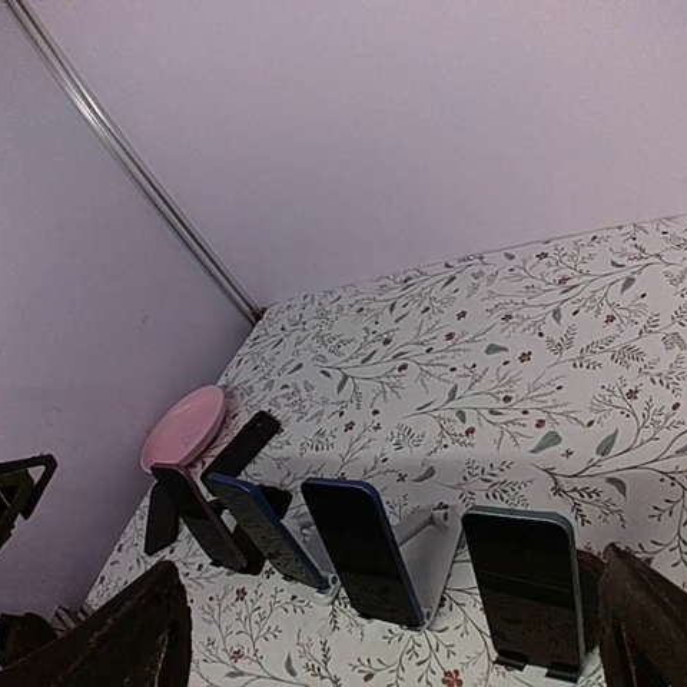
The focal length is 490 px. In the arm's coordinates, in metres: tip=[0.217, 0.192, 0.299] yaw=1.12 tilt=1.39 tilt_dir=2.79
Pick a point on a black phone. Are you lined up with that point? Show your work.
Black phone: at (523, 550)
Spot straight below the gripper: below the image
Gap right in the image ≈ -0.010 m
Gap up in the image ≈ 0.089 m
Image right, in the arm's axes = (cos(yaw), sin(yaw)) = (cos(1.12), sin(1.12)) = (0.436, 0.900)
Image up, in the arm's axes = (-sin(yaw), cos(yaw)) = (-0.900, 0.436)
Move = gap right × image right + gap up × image up = -0.010 × (0.436, 0.900) + 0.089 × (-0.900, 0.436) = (-0.084, 0.030) m
Goal = tip + move = (0.217, 0.192) + (-0.084, 0.030) = (0.133, 0.222) m
Distance to move = √((-0.084)² + 0.030²) = 0.089 m
Lined up (within 0.02 m)? 0.089 ≥ 0.02, so no
